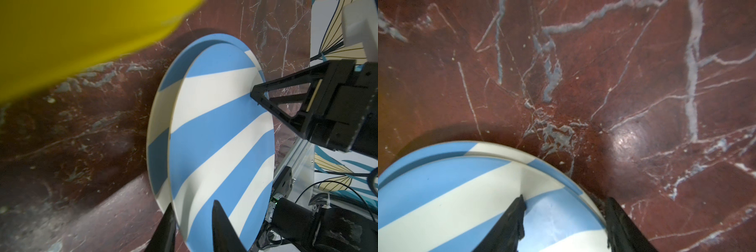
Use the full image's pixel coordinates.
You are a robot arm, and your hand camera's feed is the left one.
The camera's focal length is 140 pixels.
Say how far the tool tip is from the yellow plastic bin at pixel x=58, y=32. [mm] Looks like 121 millimeters.
